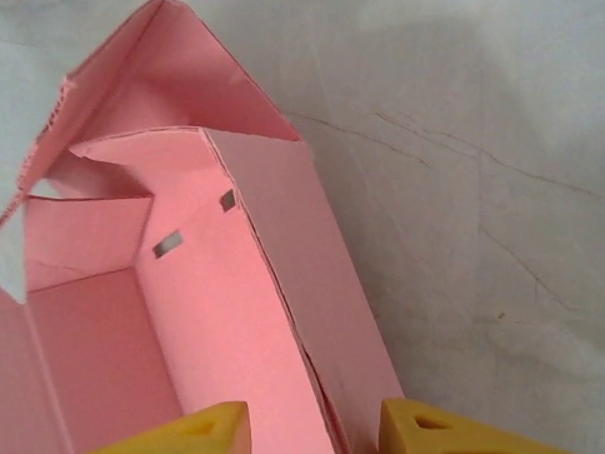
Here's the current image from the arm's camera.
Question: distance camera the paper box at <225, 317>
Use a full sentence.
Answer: The depth of the paper box at <225, 317> is 0.157 meters.

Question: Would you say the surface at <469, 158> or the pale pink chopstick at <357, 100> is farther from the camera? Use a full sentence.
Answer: The camera can't see the pale pink chopstick from here.

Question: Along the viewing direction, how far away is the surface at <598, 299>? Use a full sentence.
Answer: Seen from the camera, the surface at <598, 299> lies at a depth of 0.106 meters.

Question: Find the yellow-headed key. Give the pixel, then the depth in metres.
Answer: I don't see the yellow-headed key anywhere in the frame.

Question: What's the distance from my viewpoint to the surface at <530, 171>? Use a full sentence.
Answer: In camera coordinates, the surface at <530, 171> has a depth of 0.112 meters.

